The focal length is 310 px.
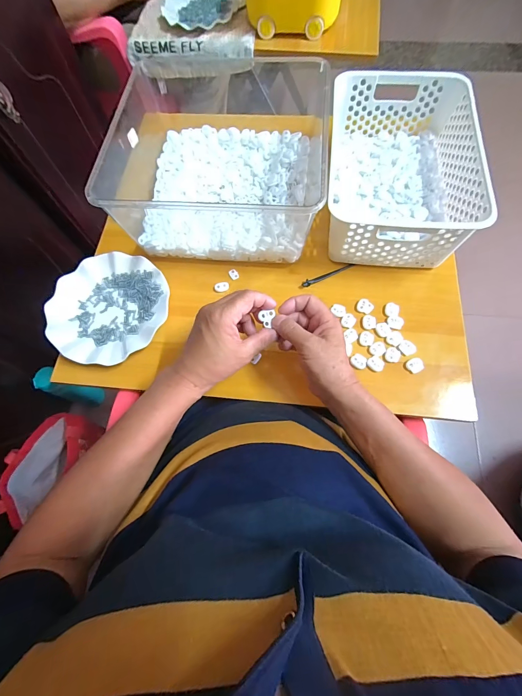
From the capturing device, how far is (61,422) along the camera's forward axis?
29.18 inches

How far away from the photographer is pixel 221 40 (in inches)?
28.61

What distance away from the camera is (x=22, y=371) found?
28.84 inches

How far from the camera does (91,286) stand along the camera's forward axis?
19.69 inches

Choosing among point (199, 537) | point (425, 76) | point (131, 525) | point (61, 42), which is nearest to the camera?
point (199, 537)

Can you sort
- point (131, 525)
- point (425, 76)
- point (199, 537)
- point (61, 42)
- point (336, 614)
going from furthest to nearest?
1. point (61, 42)
2. point (425, 76)
3. point (131, 525)
4. point (199, 537)
5. point (336, 614)

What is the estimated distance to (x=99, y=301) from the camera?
494 mm

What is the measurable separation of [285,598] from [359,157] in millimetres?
623

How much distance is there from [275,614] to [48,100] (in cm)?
102.5

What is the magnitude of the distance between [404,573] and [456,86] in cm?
66.4

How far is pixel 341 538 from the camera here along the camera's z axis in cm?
23.2

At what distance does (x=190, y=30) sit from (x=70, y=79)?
1.065ft

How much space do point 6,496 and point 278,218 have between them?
79.7 cm

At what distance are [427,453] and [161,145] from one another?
2.085ft

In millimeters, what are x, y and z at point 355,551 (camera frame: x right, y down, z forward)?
(68, 146, 222)

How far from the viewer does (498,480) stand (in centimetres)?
82.0

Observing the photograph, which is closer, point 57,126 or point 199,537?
point 199,537

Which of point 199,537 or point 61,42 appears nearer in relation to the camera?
point 199,537

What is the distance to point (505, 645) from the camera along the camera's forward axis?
0.574 feet

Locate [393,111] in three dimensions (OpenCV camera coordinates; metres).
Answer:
(0.230, -0.410, 0.536)

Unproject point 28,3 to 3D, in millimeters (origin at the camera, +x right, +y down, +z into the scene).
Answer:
(-483, -715, 642)

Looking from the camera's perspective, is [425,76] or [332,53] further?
[332,53]

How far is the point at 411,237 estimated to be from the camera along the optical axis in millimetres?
467
